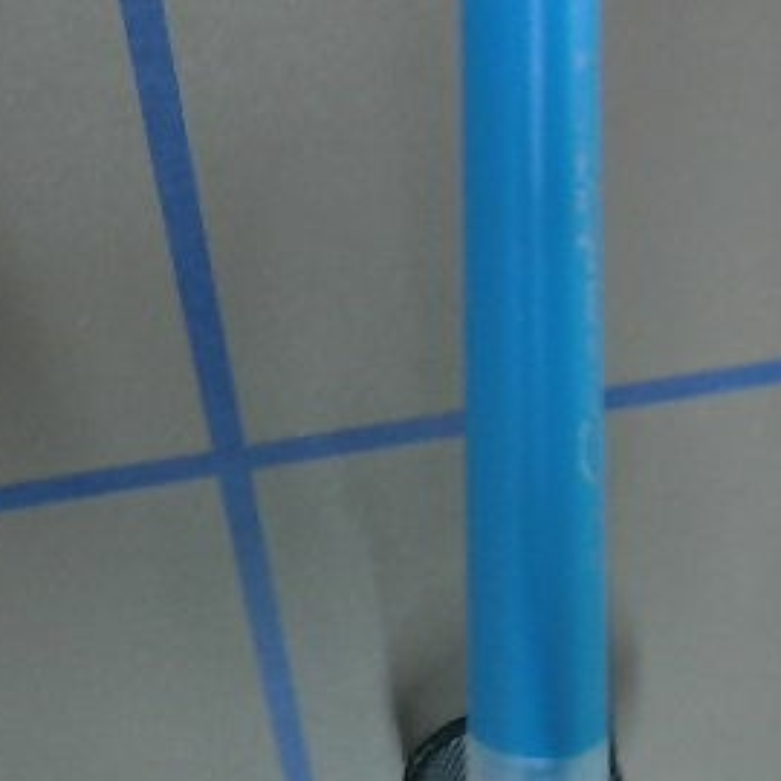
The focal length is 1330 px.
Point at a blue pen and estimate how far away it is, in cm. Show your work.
Pixel: (539, 756)
Edge pixels: (468, 369), (601, 368)
Apparent size = sqrt((601 - 468)^2 + (369 - 368)^2) = 133 px
Physical size ≈ 1.3 cm
Depth = focal length * physical size / apparent size = 1330 * 1.3 / 133 = 13.0 cm
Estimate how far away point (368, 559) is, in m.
0.464
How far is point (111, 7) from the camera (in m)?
0.330
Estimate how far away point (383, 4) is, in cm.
34.2
